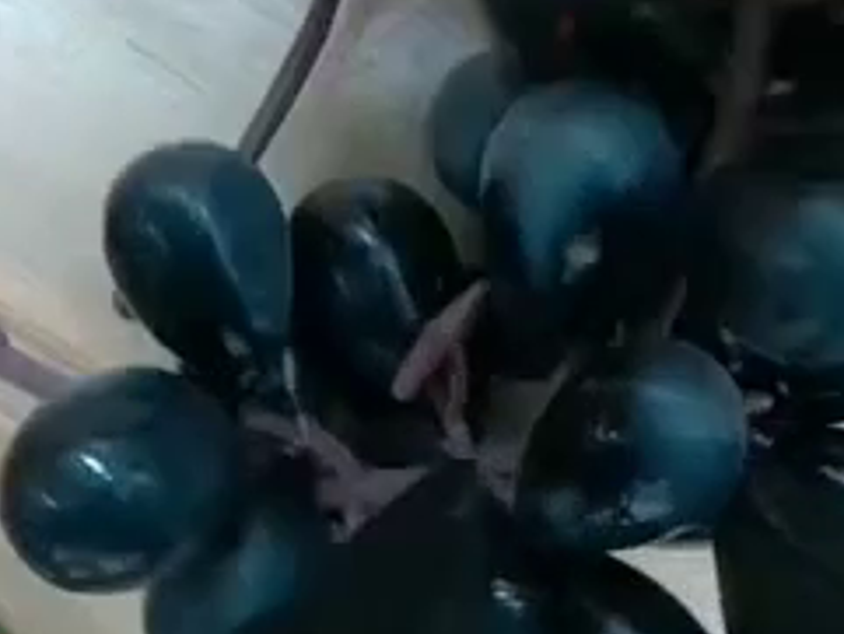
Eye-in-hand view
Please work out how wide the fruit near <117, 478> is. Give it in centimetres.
Just about 2.1cm.
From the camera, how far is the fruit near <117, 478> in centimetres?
About 9.5cm.
